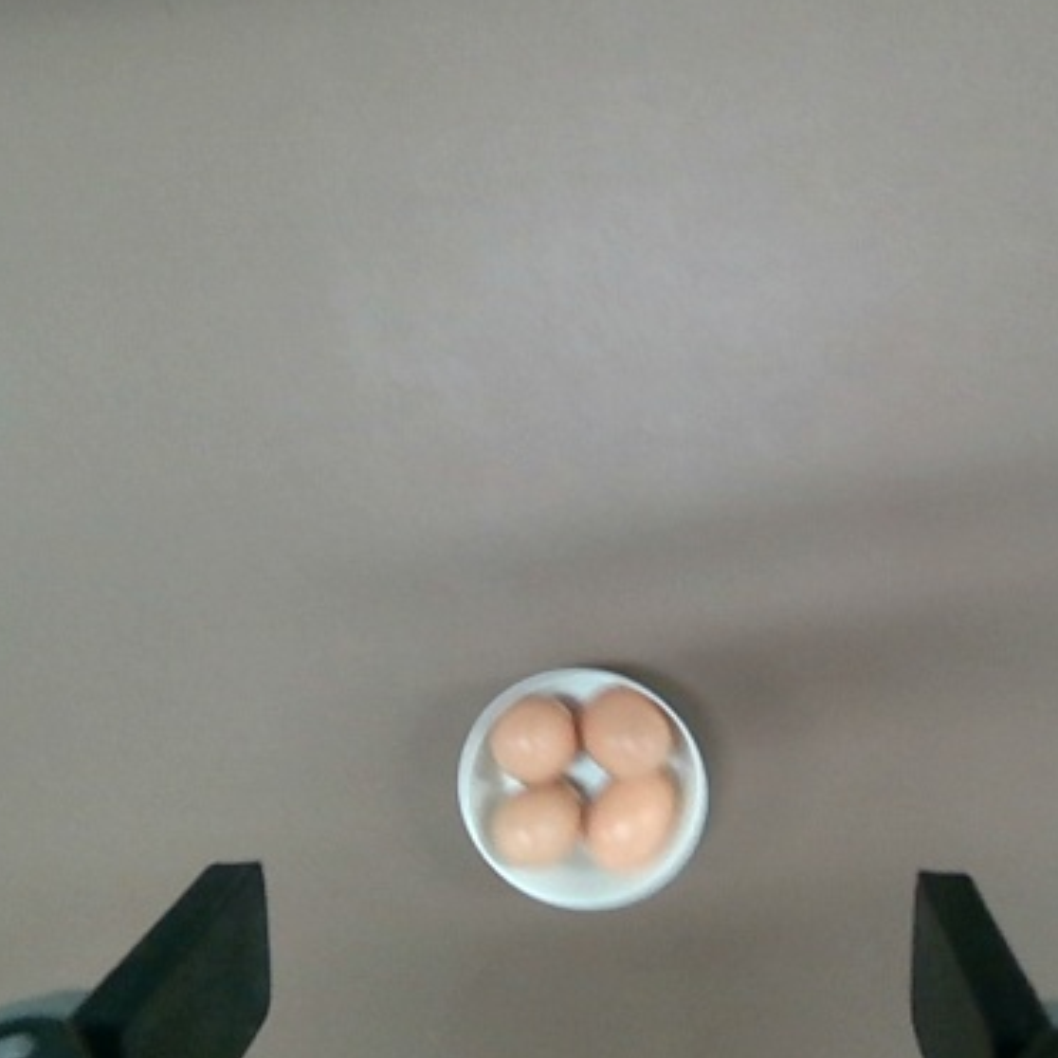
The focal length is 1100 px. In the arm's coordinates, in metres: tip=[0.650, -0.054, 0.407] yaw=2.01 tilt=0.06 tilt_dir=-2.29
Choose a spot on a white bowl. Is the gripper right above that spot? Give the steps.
White bowl: at (581, 786)
Spot straight below the gripper: (663, 559)
Gap right in the picture: about -0.044 m
Gap up in the picture: about -0.114 m
Picture right, in the arm's axes = (cos(yaw), sin(yaw)) = (cos(2.01), sin(2.01)) = (-0.425, 0.905)
Picture up, in the arm's axes = (-sin(yaw), cos(yaw)) = (-0.905, -0.425)
Move = gap right * picture right + gap up * picture up = -0.044 * (-0.425, 0.905) + (-0.114) * (-0.905, -0.425) = (0.122, 0.009) m
New position = tip + move = (0.650, -0.054) + (0.122, 0.009) = (0.772, -0.045) m
Length of the move = sqrt(0.122^2 + 0.009^2) = 0.122 m
Lined up (within 0.02 m)? 0.122 >= 0.02, so no
